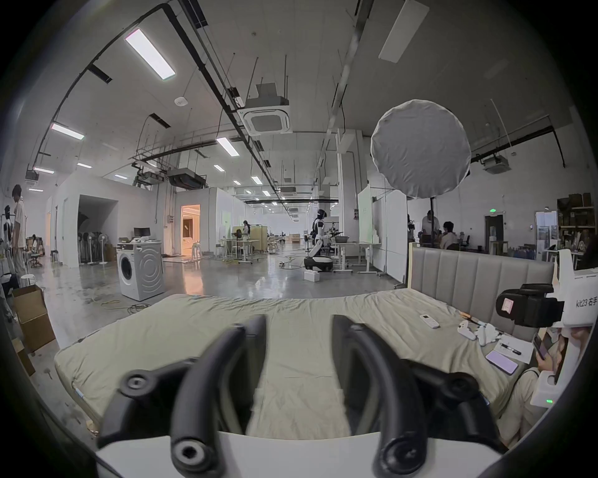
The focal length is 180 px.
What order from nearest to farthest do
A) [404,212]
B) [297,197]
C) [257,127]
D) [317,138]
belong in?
[404,212] < [257,127] < [317,138] < [297,197]

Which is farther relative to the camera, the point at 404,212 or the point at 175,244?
the point at 175,244

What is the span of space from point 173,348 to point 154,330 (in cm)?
21.4

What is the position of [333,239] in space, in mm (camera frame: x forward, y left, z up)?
(4506, -869, 2)

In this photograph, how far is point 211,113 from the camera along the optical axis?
4509mm

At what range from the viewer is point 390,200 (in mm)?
3314

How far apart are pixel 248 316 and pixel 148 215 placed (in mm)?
7859

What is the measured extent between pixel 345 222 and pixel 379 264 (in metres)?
2.469

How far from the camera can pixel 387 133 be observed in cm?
109.4

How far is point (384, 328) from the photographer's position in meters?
0.736

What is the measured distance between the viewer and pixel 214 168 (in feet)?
24.179

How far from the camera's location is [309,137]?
6608mm

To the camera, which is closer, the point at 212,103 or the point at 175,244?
the point at 212,103

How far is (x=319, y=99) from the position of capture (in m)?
4.445

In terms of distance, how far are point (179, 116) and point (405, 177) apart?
23.077 ft

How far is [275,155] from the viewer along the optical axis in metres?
7.754

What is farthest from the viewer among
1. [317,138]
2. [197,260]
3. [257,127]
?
[317,138]

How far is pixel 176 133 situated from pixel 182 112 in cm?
139.6

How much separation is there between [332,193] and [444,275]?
738.2 centimetres

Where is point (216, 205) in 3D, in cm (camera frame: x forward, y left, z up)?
(677.2, 340.8, 141.1)

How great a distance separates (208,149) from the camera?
250.60 inches

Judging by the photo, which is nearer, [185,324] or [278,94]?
[185,324]

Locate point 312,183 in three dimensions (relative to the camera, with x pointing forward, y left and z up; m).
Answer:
(8.362, -0.647, 2.755)
